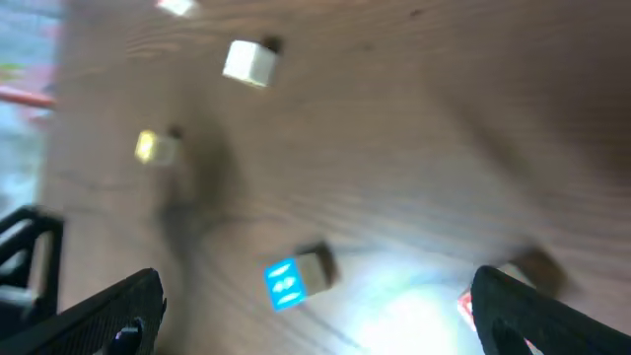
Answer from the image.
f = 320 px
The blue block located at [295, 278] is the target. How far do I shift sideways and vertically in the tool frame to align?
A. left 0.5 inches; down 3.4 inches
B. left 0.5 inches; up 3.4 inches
A

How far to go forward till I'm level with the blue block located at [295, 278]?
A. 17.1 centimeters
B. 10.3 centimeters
B

